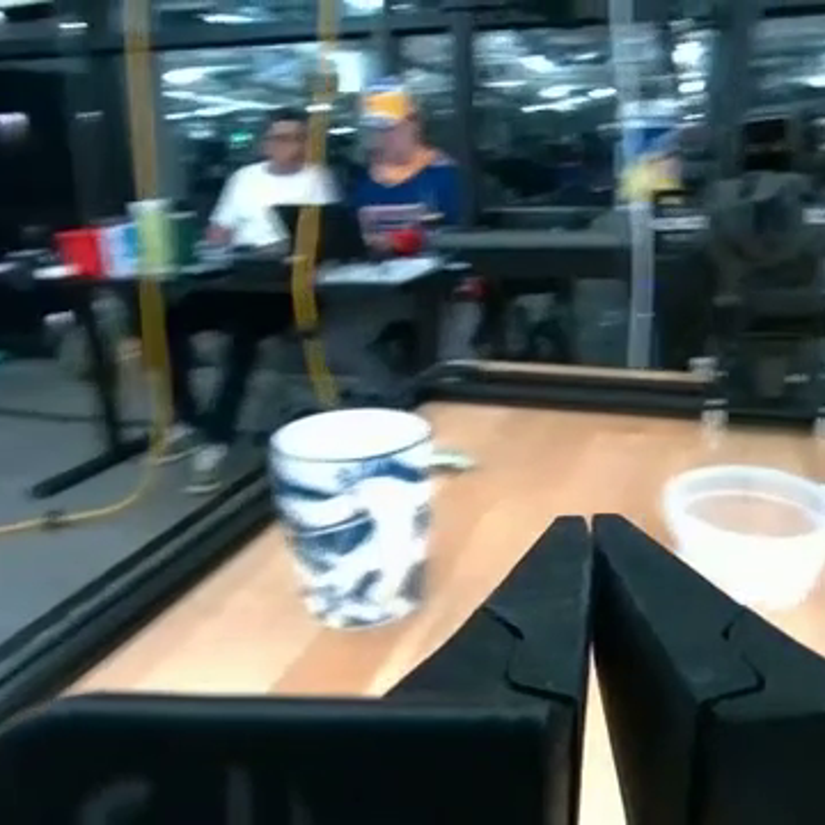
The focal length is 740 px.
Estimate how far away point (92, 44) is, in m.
3.535
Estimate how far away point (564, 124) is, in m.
3.246
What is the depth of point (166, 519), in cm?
250.1
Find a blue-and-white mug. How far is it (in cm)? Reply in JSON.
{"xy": [349, 454], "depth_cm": 37.8}
